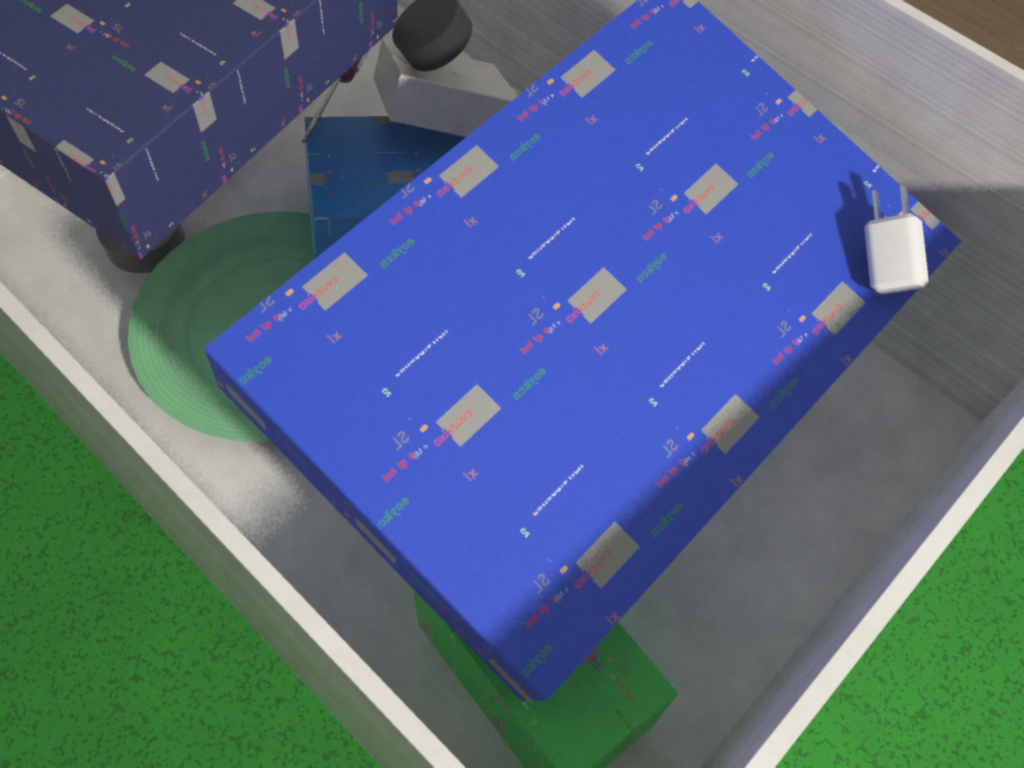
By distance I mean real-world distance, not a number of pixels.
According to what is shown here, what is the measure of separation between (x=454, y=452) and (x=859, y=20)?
299 mm

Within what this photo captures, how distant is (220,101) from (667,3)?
0.758 ft

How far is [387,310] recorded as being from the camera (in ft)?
1.425

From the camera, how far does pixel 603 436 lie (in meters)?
0.433

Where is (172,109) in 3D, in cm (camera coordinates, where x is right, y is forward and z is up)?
(-16.0, 47.0, 13.0)

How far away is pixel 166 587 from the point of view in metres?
0.548

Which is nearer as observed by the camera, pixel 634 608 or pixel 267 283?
pixel 634 608

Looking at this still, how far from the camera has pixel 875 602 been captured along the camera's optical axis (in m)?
0.332

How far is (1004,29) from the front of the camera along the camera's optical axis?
1.993 m

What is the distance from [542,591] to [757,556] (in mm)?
203

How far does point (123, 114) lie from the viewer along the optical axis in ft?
1.530

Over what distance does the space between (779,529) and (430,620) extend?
0.214 meters

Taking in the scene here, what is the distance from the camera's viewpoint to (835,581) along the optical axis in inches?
22.05

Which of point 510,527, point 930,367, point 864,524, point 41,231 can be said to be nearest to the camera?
point 510,527

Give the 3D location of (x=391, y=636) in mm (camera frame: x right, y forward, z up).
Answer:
(-65, 536, -136)

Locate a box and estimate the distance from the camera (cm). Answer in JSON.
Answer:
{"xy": [440, 92], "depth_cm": 58.7}

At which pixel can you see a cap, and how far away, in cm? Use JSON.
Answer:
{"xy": [432, 33], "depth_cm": 57.3}

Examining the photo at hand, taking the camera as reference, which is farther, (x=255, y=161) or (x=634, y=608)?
(x=255, y=161)

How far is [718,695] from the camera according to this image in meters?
0.526
